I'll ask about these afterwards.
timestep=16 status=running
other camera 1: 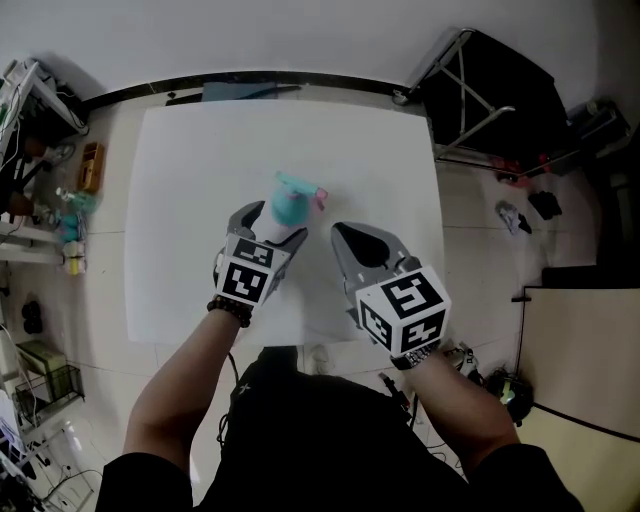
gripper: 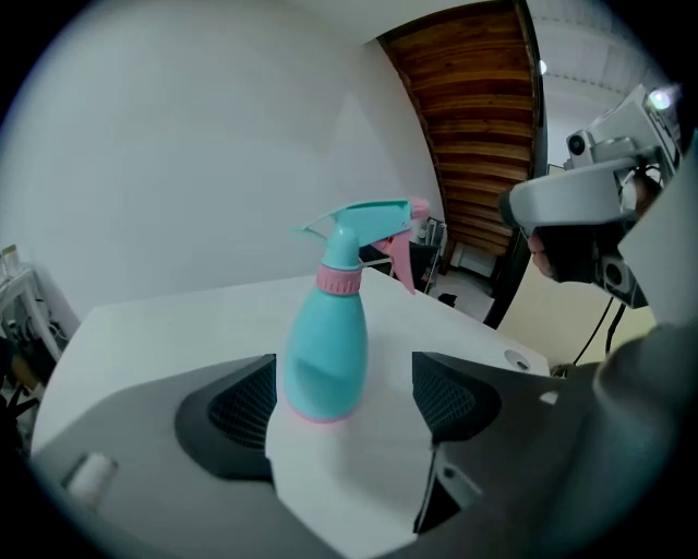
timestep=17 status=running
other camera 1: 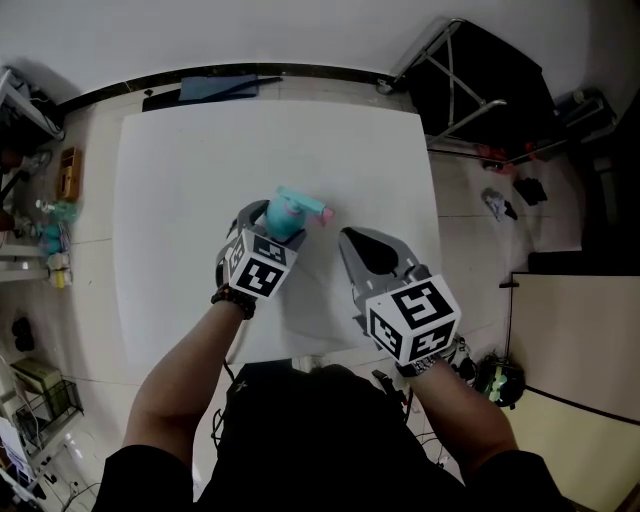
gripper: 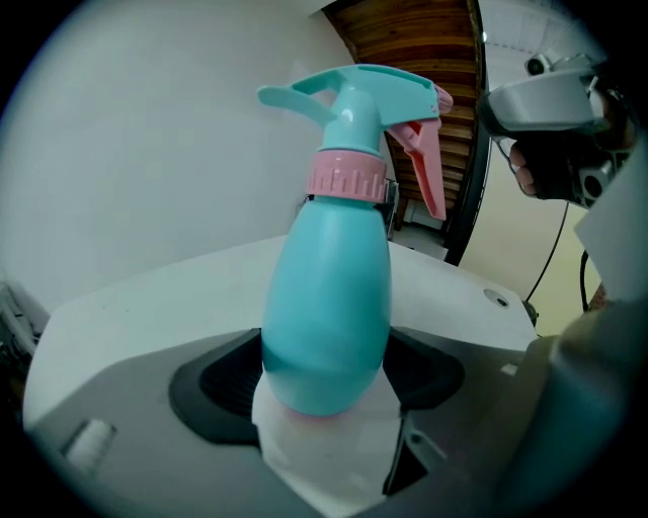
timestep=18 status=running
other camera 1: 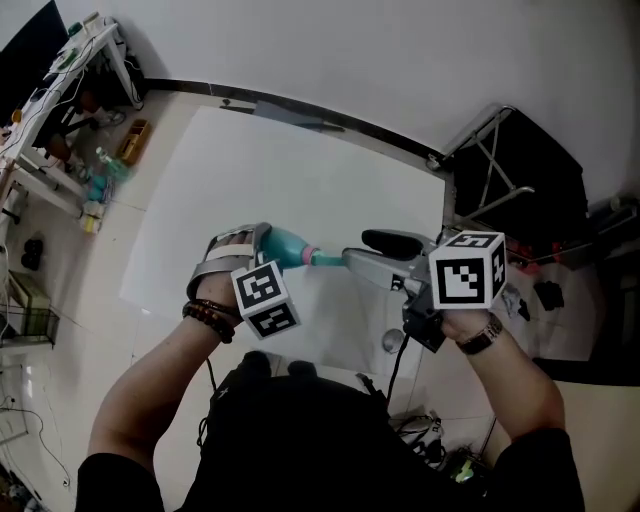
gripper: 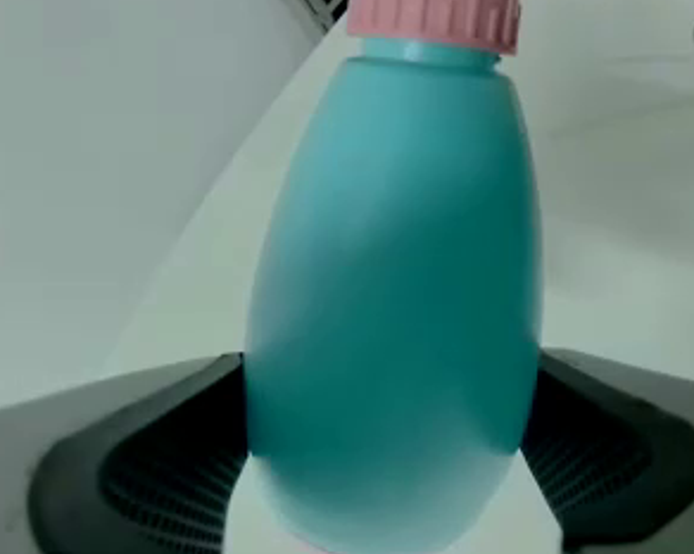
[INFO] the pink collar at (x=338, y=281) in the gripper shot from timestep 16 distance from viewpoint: 0.099 m.
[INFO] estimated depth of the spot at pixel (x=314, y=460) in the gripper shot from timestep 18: 0.079 m.
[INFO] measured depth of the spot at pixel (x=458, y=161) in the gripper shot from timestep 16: 1.565 m.
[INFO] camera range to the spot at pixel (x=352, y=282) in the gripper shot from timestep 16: 0.102 m.
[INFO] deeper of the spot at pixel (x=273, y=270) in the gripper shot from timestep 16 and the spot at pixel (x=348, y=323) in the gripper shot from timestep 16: The spot at pixel (x=273, y=270) in the gripper shot from timestep 16.
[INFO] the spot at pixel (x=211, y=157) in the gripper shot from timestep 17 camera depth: 0.611 m.
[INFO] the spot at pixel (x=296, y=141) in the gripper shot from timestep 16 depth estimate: 0.780 m.
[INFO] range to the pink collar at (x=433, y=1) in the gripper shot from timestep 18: 0.046 m.
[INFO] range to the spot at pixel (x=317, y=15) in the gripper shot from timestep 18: 1.033 m.
